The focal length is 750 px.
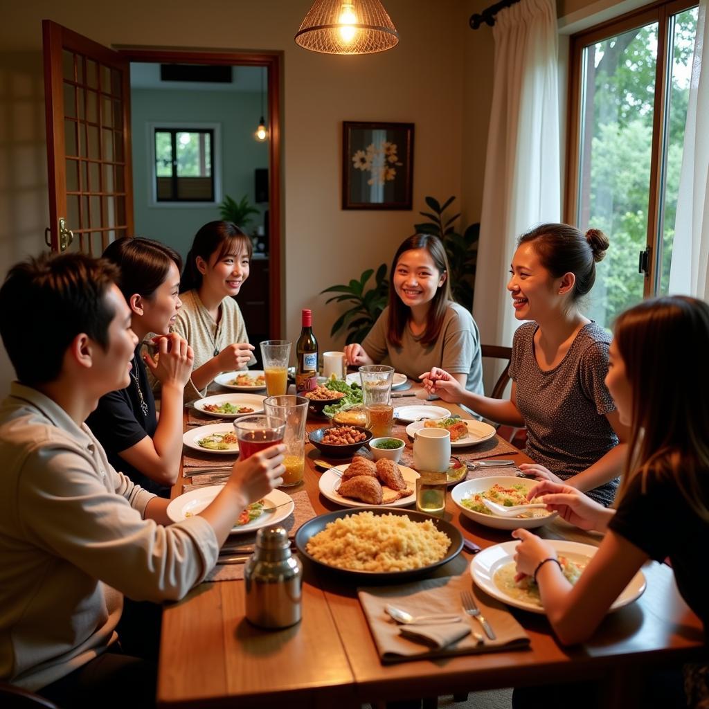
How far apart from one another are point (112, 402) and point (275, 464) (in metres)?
0.63

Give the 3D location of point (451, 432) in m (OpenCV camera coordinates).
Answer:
(0.27, 0.22, 2.11)

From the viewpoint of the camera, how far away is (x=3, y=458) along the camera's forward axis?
47.5 inches

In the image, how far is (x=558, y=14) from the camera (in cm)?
371

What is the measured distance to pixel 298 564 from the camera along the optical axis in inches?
47.3

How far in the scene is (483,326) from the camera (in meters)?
4.36

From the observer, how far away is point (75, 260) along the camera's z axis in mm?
1328

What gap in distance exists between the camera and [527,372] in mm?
2295

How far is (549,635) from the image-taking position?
1.16m

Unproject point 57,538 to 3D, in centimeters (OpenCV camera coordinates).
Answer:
(-47, 29, 119)

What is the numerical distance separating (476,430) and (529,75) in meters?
2.35

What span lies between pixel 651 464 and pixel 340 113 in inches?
160

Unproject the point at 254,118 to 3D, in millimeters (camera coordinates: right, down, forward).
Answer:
(-1227, -2892, 9242)

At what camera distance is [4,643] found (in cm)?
125

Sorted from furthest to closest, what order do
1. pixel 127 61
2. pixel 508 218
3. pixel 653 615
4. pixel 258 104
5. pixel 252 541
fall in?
pixel 258 104 > pixel 127 61 > pixel 508 218 > pixel 252 541 > pixel 653 615

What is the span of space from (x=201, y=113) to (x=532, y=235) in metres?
7.80

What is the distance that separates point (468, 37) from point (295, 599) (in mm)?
4471

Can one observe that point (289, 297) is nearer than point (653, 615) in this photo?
No

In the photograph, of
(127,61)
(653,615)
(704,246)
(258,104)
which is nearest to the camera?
(653,615)

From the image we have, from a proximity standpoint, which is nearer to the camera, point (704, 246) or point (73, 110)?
point (704, 246)

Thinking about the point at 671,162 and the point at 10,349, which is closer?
the point at 10,349

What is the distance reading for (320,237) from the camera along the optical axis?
16.3ft

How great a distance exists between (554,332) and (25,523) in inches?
59.9
